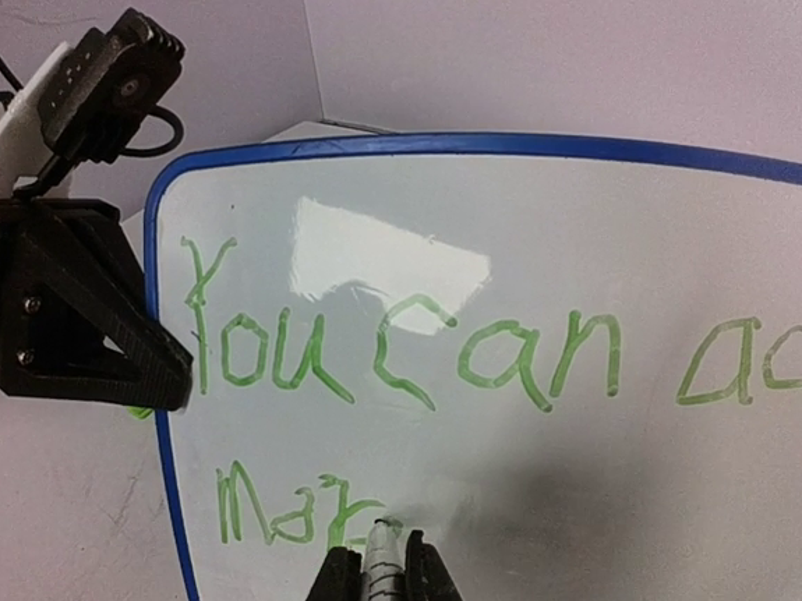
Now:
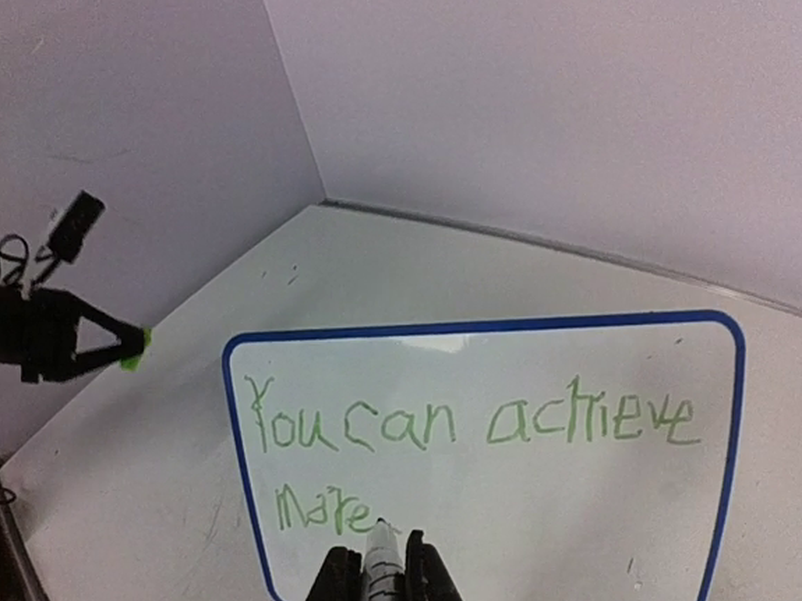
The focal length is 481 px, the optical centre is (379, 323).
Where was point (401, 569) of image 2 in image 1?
on the gripper
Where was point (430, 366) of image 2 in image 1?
[587, 227]
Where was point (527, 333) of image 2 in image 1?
[770, 190]
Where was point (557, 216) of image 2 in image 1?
hidden
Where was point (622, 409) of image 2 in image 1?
out of view
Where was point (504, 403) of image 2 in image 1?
[719, 323]
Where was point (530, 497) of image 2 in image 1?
[720, 512]
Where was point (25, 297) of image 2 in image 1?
moved
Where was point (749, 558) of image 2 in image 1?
out of view
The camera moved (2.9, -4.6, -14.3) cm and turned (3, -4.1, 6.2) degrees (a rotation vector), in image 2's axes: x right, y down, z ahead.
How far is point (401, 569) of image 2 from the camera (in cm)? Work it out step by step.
Same point in image 1: it moves with the camera, so can't triangulate
Depth ≈ 8.5 cm
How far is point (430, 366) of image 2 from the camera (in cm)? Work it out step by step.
Same point in image 1: (587, 227)
Lens distortion: too large to triangulate
Depth ≈ 24.8 cm
